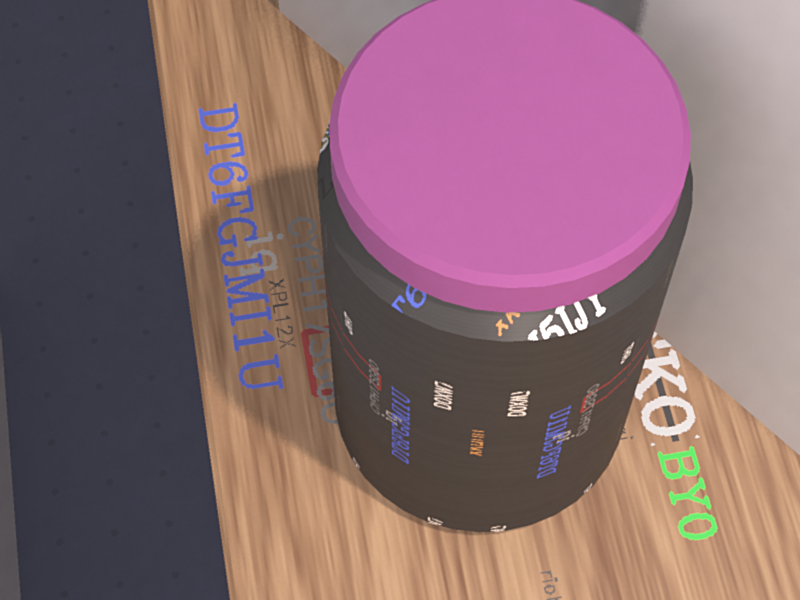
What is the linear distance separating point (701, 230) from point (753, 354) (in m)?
0.045

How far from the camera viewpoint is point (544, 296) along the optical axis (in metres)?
0.336

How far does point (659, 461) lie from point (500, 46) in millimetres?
162

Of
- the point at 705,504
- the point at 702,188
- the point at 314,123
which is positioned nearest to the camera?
the point at 702,188

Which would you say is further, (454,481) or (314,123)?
(314,123)

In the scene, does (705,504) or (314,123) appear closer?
(705,504)

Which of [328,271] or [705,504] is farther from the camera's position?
[705,504]

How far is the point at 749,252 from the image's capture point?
41.9 centimetres

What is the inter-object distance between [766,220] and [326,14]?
7.18 inches

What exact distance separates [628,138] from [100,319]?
1.004m

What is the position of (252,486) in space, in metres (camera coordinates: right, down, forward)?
(-0.043, 0.055, 0.466)

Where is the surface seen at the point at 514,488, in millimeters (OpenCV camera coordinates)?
(31, 50, 424)

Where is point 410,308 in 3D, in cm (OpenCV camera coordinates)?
(0.2, 0.2, 34.8)

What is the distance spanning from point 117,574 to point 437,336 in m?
0.902

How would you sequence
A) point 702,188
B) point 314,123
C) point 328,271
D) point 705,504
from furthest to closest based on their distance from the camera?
point 314,123, point 705,504, point 702,188, point 328,271

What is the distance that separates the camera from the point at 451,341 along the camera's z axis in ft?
1.150

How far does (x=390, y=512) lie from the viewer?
0.462m

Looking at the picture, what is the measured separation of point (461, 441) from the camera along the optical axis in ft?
1.302

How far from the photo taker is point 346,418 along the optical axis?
0.442 meters

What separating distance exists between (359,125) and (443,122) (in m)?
0.019

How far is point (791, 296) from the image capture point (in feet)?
1.370

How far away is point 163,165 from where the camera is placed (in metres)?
1.376

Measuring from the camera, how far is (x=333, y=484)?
0.466 meters
